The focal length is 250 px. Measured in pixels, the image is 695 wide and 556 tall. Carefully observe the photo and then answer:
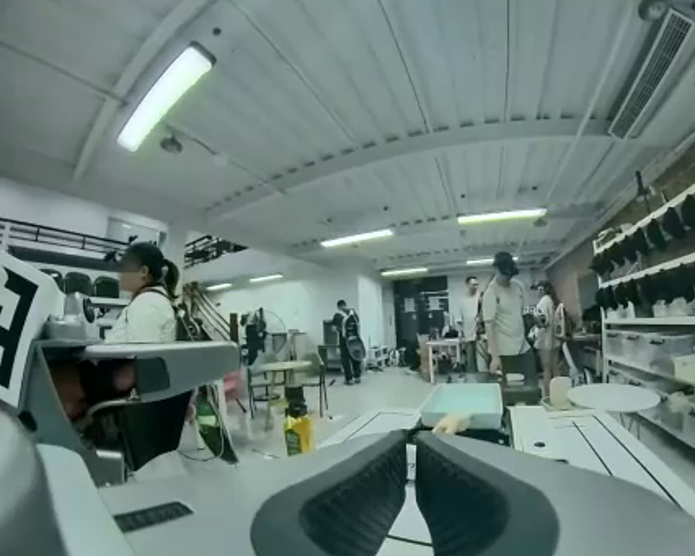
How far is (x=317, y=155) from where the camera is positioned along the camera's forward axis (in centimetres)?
278.9

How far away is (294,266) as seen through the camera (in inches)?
216.04

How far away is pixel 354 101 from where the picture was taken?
2.007m

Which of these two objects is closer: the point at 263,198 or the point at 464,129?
the point at 464,129

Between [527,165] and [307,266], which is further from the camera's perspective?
[307,266]

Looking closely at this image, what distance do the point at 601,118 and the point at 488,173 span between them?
151.9 centimetres

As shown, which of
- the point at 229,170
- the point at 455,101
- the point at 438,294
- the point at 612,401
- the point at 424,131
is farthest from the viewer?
the point at 438,294

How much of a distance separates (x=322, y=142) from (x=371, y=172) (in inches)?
29.83

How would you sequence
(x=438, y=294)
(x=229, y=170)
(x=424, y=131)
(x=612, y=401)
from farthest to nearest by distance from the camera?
(x=438, y=294) → (x=229, y=170) → (x=424, y=131) → (x=612, y=401)

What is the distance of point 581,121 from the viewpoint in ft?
4.906

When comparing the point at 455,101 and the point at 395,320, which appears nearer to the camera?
the point at 455,101

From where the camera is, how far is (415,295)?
5.060m

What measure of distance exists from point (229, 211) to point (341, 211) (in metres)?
1.736

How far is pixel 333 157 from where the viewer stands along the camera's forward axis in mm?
2816

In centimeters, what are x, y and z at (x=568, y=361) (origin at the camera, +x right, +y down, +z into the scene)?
(265.5, 98.2, 209.4)

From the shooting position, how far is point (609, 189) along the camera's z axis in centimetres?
235.9

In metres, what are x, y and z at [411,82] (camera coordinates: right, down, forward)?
(0.431, -1.619, 1.716)

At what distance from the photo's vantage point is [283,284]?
5.490m

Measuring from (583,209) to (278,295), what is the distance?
6.213 meters

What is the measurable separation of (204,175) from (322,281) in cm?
292.6

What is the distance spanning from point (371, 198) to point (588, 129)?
2.897m

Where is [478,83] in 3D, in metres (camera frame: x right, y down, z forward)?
(0.969, -1.663, 1.588)

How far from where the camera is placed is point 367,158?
2580 millimetres
